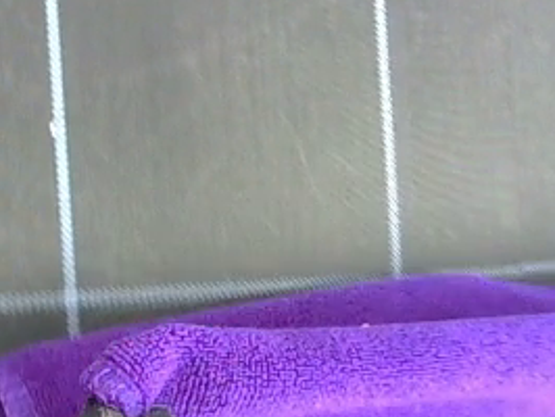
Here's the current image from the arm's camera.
the surface at (226,222) z distance from camera: 8.7 inches
the surface at (533,224) z distance from camera: 11.4 inches
the surface at (220,405) z distance from camera: 6.2 inches
the surface at (374,376) z distance from camera: 6.9 inches
the surface at (184,278) z distance from camera: 8.4 inches
the surface at (186,59) z distance from camera: 8.7 inches
distance from the surface at (374,376) to the surface at (533,224): 5.3 inches
